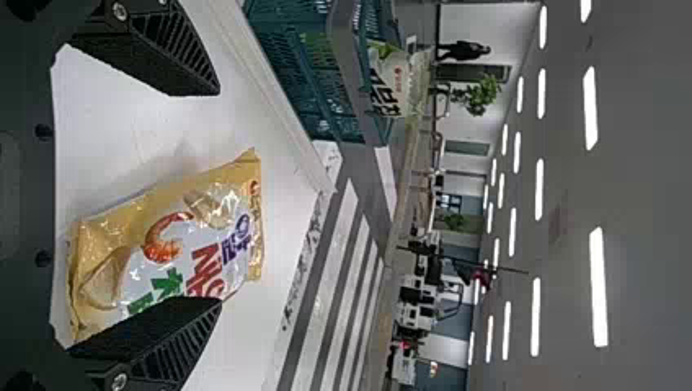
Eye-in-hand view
Taking depth into account, what's the distance between the spot at [392, 305] and the spot at [531, 17]? Tell me briefly.
Answer:
About 8.12 meters, straight-line.
What distance is the spot at [534, 287] from the camera at? Answer in a sentence.
Answer:
It's roughly 6.21 meters from the lens.
The spot at [438, 292] vs the spot at [652, 214]: how much deeper into the scene is the first? Tell me briefly.
Answer:
Approximately 6.92 meters.
